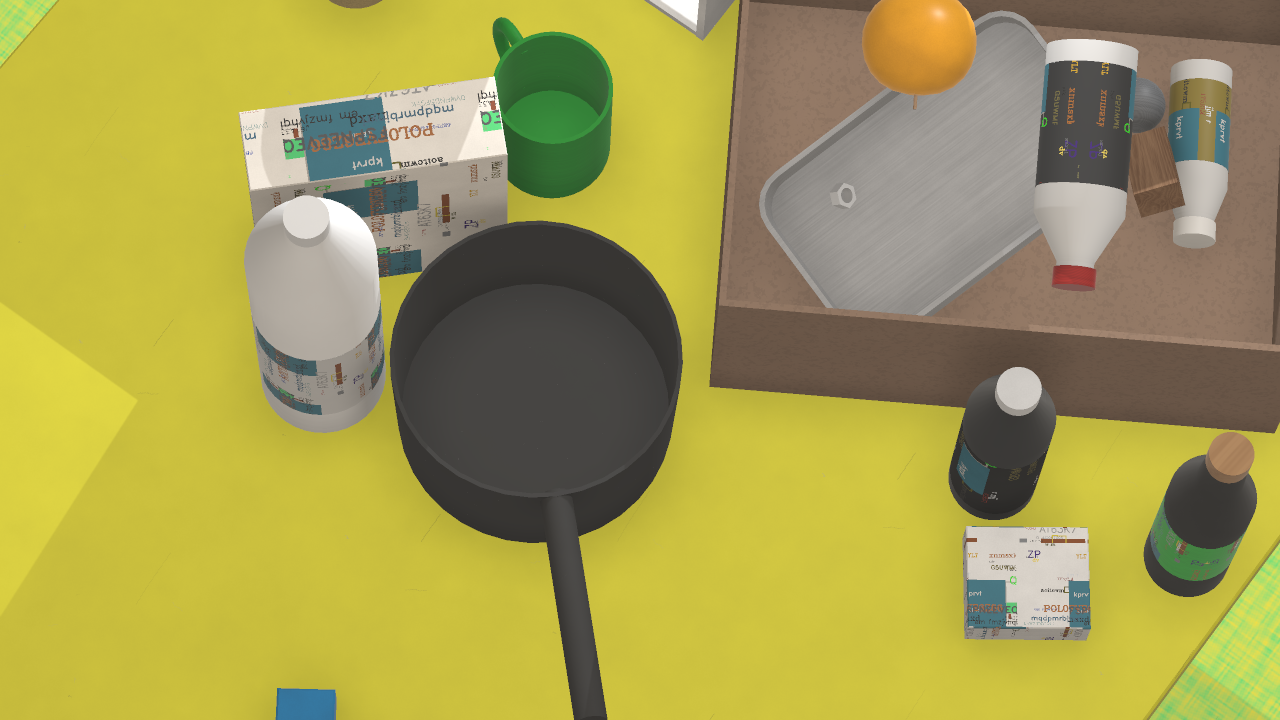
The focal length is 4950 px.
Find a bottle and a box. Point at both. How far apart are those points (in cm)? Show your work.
Bottle: at (316, 313), depth: about 324.9 cm
Box: at (388, 164), depth: about 332.2 cm
Difference across the image: about 11.0 cm
Depth difference = 332.2 - 324.9 = 7.3 cm
Straight-line distance = sqrt(difference across the image^2 + depth difference^2) = sqrt(11.0^2 + 7.3^2) = 13.2 cm
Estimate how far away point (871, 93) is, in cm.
356.4
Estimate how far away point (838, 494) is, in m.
3.467
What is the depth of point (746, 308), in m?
3.332
